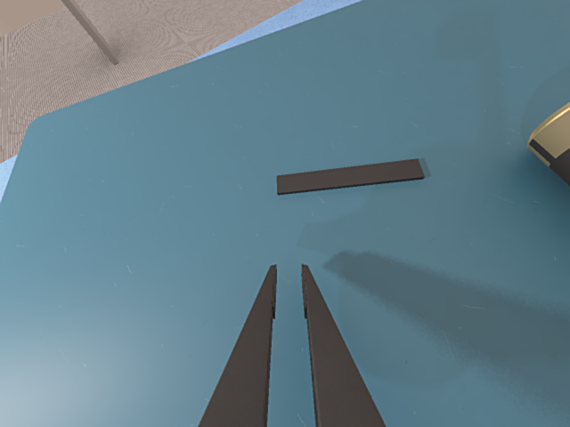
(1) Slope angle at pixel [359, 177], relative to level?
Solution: About 0°
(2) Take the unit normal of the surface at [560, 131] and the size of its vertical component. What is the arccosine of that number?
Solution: About 76°
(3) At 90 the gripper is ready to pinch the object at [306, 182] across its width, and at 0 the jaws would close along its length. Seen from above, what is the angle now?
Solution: About 1°
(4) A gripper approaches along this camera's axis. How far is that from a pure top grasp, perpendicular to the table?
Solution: About 28°
